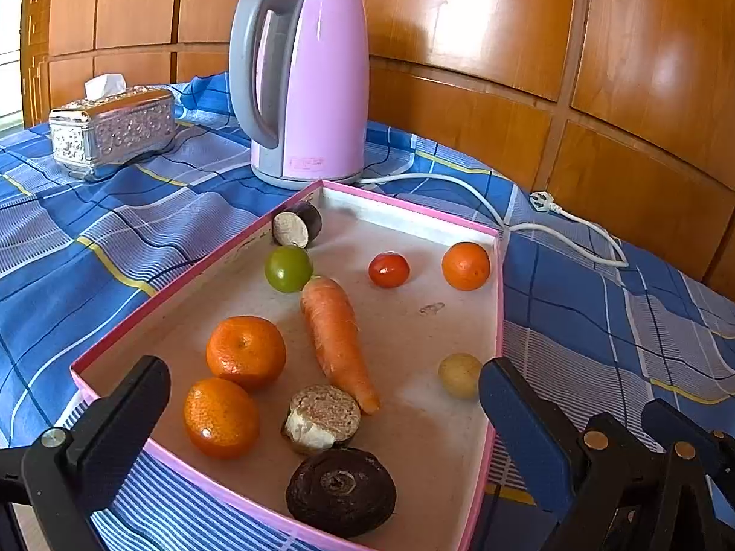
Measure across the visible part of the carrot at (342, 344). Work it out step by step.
Physical size: about 2.4 cm
Edge pixels: (316, 353), (357, 340)
Apparent size = sqrt((357 - 316)^2 + (353 - 340)^2) = 43 px
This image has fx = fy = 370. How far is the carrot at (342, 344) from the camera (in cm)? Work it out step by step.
Depth = focal length * physical size / apparent size = 370 * 2.4 / 43 = 20.7 cm
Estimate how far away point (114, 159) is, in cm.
43.3
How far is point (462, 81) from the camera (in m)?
0.50
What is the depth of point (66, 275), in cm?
23.6
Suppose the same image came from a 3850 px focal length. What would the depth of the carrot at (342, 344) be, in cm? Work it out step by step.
Depth = focal length * physical size / apparent size = 3850 * 2.4 / 43 = 214.9 cm
